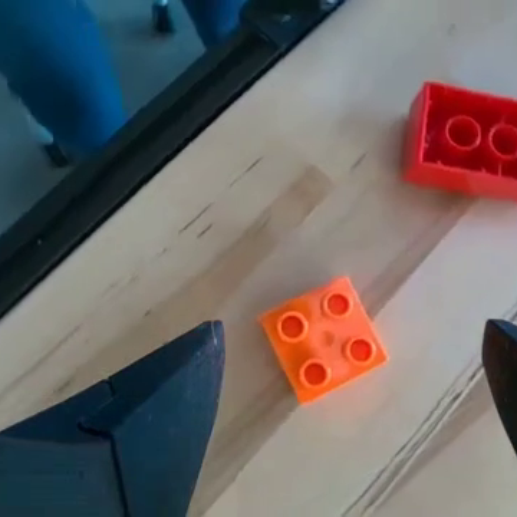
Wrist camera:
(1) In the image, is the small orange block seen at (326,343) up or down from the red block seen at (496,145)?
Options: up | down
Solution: down
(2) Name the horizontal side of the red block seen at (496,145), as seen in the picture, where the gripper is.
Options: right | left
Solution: left
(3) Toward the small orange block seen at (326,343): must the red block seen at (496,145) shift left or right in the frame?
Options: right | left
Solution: left
